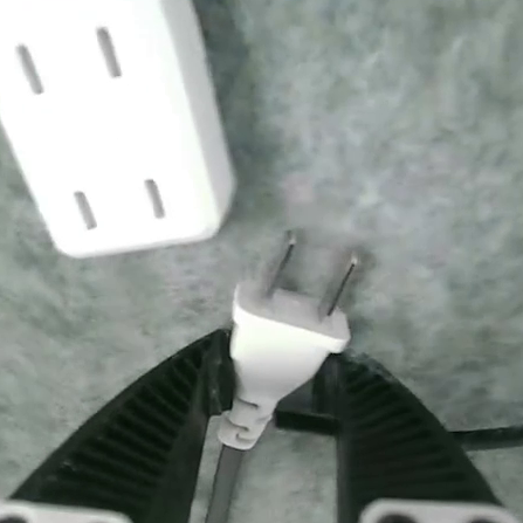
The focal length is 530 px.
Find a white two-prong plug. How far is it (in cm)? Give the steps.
Location: (287, 330)
Edges: (231, 337), (342, 349)
Span in pixels = sqrt((342 - 231)^2 + (349 - 337)^2) = 112 px
True span: about 2.3 cm
Depth = focal length * true span / span in pixels = 530 * 2.3 / 112 = 10.9 cm
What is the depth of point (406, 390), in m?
0.106
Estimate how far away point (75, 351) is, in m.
0.125
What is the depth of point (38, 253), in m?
0.113
